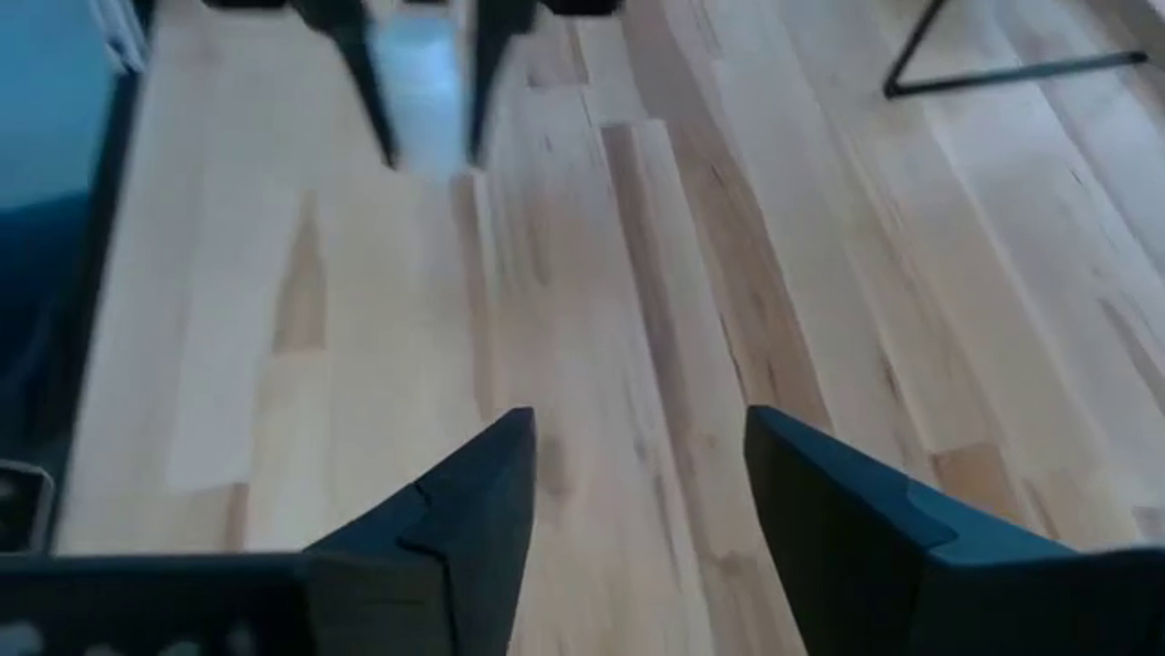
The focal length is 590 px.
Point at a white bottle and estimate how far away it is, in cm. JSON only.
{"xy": [414, 42], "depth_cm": 22.0}
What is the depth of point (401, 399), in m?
0.321
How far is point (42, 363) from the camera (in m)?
0.327
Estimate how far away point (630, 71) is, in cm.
41.8
